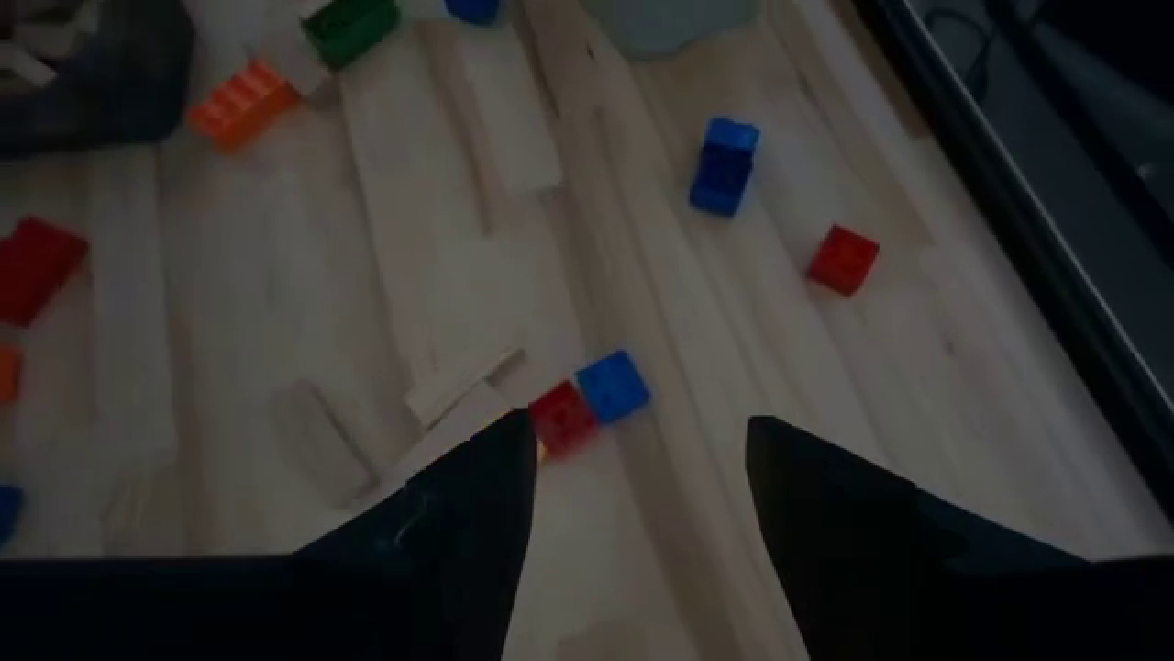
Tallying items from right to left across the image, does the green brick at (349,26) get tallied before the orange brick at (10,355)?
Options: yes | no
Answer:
yes
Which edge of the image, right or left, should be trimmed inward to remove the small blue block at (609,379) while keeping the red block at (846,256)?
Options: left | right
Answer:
left
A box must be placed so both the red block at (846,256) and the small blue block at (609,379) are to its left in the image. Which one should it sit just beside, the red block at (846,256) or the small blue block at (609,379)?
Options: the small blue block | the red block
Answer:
the red block
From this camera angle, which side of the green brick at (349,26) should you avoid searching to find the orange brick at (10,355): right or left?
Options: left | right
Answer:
right
